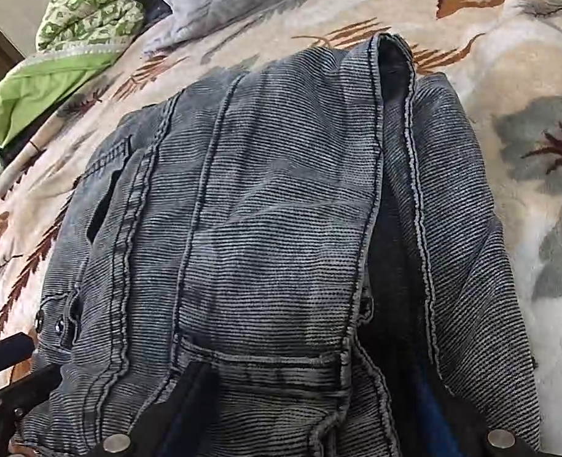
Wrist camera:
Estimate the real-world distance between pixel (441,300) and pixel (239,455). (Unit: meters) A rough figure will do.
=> 0.07 meters
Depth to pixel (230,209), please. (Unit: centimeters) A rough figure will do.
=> 14 centimeters
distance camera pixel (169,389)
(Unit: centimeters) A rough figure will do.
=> 11 centimeters
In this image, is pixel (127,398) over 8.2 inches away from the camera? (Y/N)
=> N
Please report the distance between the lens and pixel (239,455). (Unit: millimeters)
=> 90 millimeters
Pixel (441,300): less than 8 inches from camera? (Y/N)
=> Y
